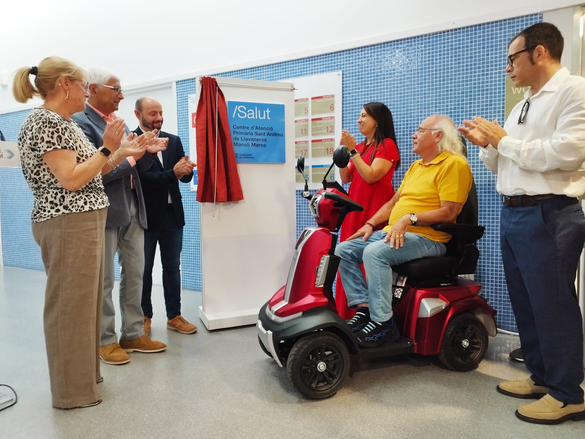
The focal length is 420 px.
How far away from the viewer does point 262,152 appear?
309cm

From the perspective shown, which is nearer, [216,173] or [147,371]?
[147,371]

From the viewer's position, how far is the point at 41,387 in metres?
2.22

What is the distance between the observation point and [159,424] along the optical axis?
1813mm

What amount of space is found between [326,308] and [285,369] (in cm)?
52

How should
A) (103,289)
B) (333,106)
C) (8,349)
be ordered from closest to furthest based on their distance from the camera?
(103,289)
(8,349)
(333,106)

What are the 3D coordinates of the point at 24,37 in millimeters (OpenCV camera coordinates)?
(-3269, -2219, 5172)

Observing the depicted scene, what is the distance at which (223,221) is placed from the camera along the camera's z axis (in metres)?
3.03

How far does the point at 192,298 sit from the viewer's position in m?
3.96

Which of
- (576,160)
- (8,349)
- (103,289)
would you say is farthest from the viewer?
(8,349)

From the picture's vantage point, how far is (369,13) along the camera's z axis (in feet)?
10.7

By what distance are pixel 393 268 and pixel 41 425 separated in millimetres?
1820

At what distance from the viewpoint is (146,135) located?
6.92 feet

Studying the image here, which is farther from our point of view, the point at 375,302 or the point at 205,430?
the point at 375,302

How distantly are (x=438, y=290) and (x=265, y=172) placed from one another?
1.49 m

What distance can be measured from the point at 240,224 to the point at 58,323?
1.42m

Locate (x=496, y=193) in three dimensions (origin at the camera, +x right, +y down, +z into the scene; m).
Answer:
(1.39, -0.18, 2.89)

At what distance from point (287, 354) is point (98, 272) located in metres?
1.01

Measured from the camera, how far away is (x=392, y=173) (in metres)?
2.90

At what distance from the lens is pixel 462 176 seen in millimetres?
2254

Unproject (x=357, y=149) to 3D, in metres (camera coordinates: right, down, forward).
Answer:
(0.45, -0.49, 2.93)

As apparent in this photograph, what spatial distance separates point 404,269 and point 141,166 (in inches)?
69.8

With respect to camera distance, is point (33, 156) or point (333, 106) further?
point (333, 106)
